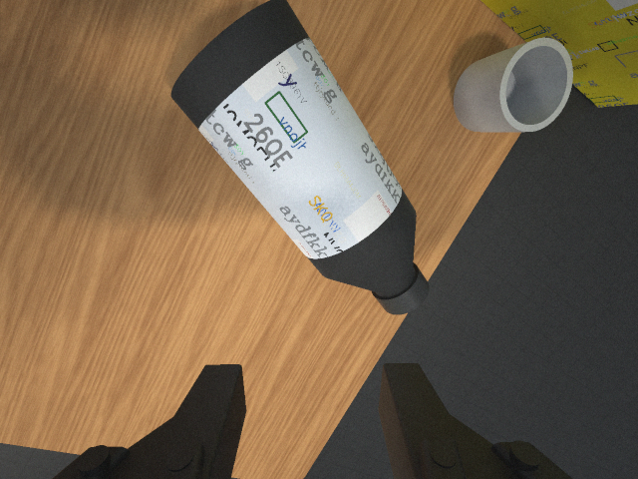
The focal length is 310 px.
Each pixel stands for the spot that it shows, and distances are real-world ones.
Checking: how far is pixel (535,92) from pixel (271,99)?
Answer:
roughly 155 mm
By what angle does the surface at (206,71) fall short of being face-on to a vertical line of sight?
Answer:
roughly 26°
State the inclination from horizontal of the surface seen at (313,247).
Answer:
roughly 53°
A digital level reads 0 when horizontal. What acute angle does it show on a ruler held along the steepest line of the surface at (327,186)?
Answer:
roughly 6°
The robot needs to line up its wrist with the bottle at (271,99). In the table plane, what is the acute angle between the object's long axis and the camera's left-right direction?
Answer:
roughly 53°
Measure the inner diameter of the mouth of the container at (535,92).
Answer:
roughly 35 mm
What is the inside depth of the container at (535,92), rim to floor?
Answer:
roughly 31 mm
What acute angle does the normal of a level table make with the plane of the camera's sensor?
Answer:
roughly 68°
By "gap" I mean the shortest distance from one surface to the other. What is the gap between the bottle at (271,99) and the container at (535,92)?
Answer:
roughly 61 mm
